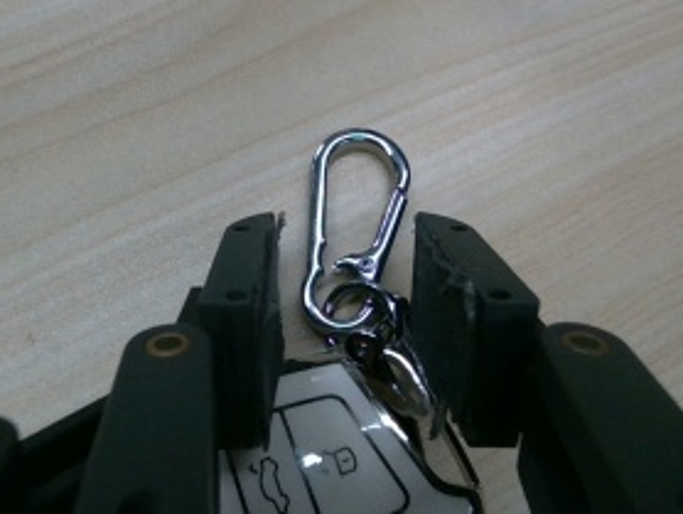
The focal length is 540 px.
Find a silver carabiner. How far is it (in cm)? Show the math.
Position in the image: (359, 264)
Endpoints: (310, 228), (393, 235)
Size in pixels = sqrt((393 - 310)**2 + (235 - 228)**2) = 83 px
Physical size ~ 1.8 cm
Distance from the camera = focal length * physical size / size in pixels = 540 * 1.8 / 83 = 11.7 cm
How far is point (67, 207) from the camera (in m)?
0.118
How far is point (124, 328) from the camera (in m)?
0.111
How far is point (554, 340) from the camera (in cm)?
6.7
